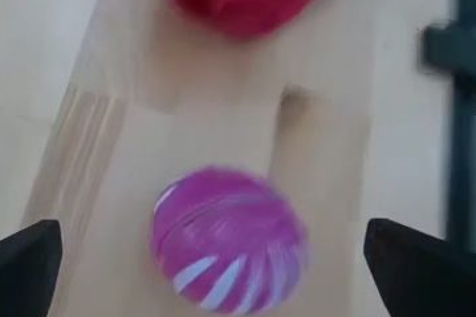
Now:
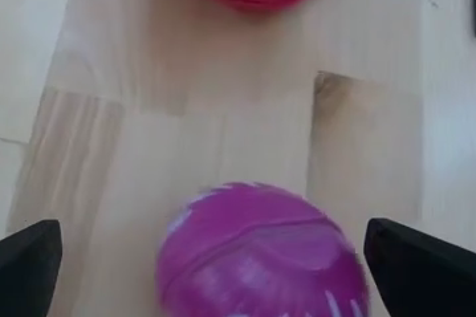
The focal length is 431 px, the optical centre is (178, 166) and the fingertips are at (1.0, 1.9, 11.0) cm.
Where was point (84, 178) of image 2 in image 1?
[93, 158]
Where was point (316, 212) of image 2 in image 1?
[269, 191]
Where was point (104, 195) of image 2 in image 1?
[107, 173]
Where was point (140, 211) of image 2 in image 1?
[134, 187]
